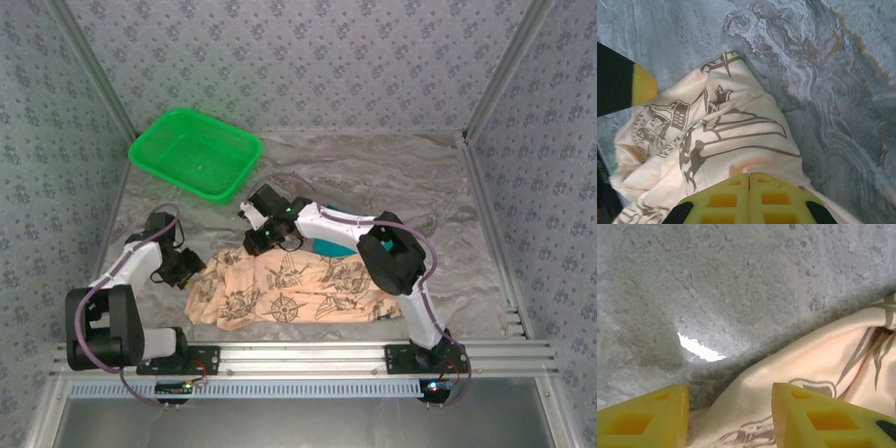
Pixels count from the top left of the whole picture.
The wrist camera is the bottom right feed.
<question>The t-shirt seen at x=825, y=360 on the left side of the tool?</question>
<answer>no</answer>
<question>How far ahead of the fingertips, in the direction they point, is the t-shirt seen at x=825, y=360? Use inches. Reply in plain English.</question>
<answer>The fingertips would come level with the t-shirt seen at x=825, y=360 after a forward move of 0.9 inches.</answer>
